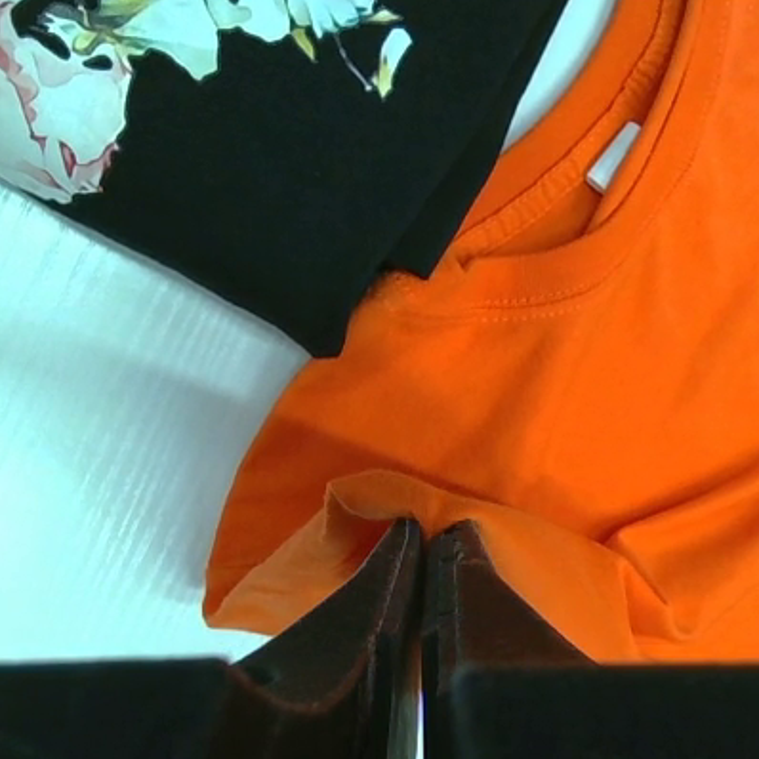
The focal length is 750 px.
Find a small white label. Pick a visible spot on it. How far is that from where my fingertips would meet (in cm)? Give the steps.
Where the fingertips would meet: pixel (438, 532), depth ~ 14.9 cm
Small white label: pixel (603, 170), depth ~ 26.7 cm
Ahead = object depth - fingertip depth = 26.7 - 14.9 = 11.8 cm
Right of the fingertips ~ 5.4 cm
Down from the fingertips ~ -11.5 cm
Straight-line distance = sqrt(ahead**2 + right**2 + down**2) = sqrt(11.8**2 + 5.4**2 + (-11.5)**2) = 17.3 cm
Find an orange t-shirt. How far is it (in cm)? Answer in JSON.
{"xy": [742, 401], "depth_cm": 31.5}
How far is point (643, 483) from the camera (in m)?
0.304
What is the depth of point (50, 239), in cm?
21.2
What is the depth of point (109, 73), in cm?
16.8
